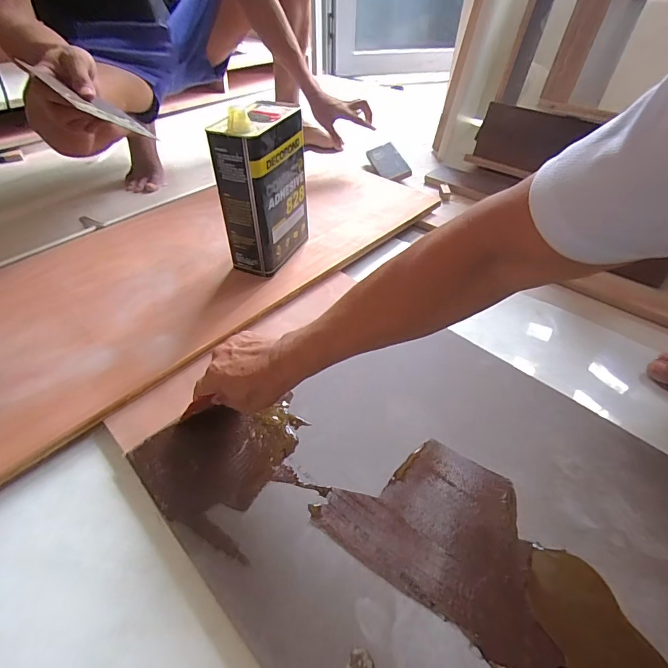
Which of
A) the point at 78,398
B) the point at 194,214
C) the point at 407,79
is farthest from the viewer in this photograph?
the point at 407,79

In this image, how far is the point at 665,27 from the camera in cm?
87.4

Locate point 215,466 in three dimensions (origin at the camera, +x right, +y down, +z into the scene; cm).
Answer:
(-14.6, 16.4, 49.8)

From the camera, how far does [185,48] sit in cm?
105.3

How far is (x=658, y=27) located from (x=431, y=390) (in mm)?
974

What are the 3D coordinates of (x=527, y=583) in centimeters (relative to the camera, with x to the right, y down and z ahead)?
(19.5, 25.2, 40.7)

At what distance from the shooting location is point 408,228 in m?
0.922

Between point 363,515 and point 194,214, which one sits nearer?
point 363,515

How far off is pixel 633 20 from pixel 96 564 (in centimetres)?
132.9

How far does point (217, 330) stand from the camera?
2.163ft

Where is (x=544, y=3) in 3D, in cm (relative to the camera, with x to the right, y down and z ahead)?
(46.5, -73.1, 89.3)

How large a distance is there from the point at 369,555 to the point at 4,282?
0.767 meters

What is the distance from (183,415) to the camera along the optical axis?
546 mm

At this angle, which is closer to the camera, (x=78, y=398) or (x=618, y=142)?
(x=618, y=142)

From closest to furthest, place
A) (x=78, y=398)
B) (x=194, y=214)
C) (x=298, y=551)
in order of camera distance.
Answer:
1. (x=298, y=551)
2. (x=78, y=398)
3. (x=194, y=214)

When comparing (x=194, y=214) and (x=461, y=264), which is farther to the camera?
(x=194, y=214)

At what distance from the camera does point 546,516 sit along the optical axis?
45.3 centimetres

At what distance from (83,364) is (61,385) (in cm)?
4.2

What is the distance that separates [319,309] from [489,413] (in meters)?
0.332

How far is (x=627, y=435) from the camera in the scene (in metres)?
0.516

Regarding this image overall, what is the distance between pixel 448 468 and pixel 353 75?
6.750 feet

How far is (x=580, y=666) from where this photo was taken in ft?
1.173

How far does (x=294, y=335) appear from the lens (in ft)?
1.426
